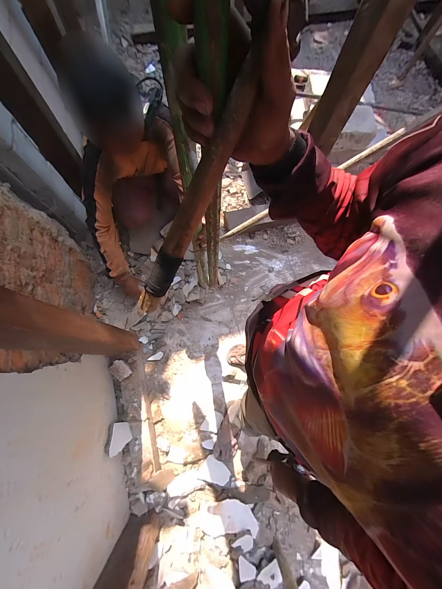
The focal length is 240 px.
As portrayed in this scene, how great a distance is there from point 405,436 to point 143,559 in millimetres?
1063

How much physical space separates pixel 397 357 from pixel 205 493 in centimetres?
125.2

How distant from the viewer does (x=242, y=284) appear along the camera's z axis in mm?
1359

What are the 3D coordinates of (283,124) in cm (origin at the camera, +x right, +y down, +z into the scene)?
(6.0, -16.1, 23.2)

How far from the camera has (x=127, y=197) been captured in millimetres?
1166

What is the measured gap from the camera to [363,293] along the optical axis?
0.621 ft

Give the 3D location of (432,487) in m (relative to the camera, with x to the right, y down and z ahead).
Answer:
(0.119, 0.109, 0.138)

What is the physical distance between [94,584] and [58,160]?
4.453 feet

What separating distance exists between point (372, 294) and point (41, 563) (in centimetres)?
89.8

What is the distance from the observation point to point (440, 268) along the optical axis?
0.145 meters

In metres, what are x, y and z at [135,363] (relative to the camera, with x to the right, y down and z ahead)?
(-0.409, 0.329, 1.167)

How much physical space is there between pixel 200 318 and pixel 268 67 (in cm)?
115.8

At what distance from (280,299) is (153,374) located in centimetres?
98.8

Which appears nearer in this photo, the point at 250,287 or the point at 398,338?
the point at 398,338

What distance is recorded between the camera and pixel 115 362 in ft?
3.680

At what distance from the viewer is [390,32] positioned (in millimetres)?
613

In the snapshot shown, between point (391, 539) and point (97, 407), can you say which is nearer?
point (391, 539)

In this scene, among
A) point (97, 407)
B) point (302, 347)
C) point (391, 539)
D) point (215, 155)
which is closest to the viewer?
point (391, 539)

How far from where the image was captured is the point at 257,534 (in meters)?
1.022

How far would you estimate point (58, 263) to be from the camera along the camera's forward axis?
3.154 feet

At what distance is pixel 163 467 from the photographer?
1082 millimetres

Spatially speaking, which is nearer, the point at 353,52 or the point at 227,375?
the point at 353,52

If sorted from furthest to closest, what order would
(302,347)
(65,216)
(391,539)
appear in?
1. (65,216)
2. (302,347)
3. (391,539)
